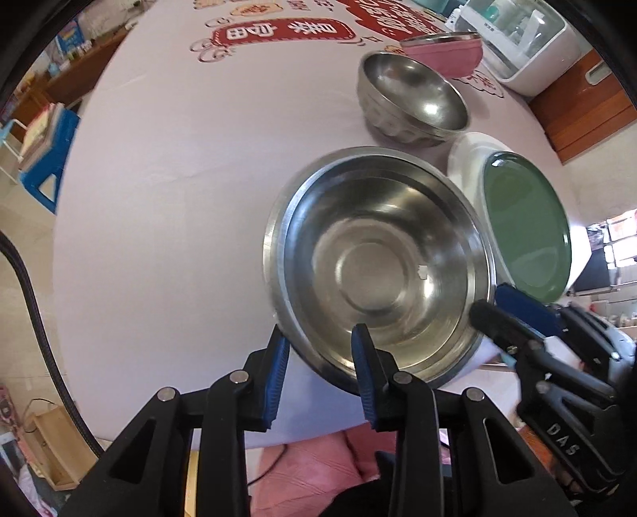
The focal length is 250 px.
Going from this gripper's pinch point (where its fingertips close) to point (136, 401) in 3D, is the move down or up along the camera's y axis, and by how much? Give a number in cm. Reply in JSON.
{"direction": "down", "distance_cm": 6.9}

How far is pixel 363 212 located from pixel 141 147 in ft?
0.689

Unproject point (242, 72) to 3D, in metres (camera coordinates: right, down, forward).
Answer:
(-0.081, -0.215, 0.192)

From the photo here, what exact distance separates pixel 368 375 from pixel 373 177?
12.2 cm

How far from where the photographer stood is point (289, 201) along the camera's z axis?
0.121 metres

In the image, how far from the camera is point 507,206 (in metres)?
0.184

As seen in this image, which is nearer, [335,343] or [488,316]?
[488,316]

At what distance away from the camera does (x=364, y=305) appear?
16.8 cm

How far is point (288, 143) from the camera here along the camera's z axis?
0.607 feet

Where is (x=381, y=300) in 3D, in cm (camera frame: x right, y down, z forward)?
(4.6, 2.1, 17.0)

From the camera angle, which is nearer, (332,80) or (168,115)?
(168,115)

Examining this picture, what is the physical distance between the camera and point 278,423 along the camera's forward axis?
0.151 metres

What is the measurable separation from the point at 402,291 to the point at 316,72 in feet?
0.809

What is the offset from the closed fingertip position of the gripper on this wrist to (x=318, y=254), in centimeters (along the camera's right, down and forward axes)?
(0.1, -4.5, 3.3)

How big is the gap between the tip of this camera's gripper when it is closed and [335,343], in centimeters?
2.2

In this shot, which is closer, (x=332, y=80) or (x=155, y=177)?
(x=155, y=177)

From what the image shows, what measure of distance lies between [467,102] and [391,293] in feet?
1.065

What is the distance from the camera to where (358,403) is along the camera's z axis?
16.1 cm

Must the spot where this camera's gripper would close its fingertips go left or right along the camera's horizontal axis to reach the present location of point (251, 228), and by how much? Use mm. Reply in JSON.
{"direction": "left", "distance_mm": 47}

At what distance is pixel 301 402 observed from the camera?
15.6 centimetres

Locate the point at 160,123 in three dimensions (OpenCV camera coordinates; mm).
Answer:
(-153, -143, 170)

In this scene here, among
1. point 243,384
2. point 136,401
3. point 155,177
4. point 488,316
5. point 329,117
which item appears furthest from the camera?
point 329,117

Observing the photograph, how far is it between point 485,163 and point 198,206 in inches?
10.37

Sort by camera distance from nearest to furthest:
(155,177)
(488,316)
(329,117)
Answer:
(488,316) → (155,177) → (329,117)

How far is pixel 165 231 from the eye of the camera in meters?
0.159

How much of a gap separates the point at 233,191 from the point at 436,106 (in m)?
0.205

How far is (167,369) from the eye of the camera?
0.144 metres
